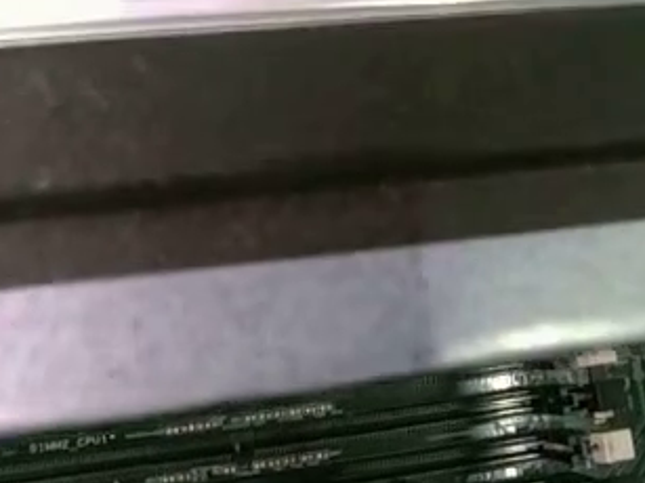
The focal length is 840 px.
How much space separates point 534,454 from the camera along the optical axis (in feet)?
0.637

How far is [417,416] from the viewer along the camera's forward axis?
192 mm

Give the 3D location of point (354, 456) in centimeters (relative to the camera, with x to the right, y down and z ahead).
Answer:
(0.7, 4.8, 18.9)

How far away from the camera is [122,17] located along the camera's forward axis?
8.39 inches

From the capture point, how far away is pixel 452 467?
19.1cm

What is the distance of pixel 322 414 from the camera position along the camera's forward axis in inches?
7.40

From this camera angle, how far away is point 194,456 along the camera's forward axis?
0.184 meters

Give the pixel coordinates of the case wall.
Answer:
(278, 116)

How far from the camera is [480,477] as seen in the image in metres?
0.192

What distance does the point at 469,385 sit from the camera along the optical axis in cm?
18.9
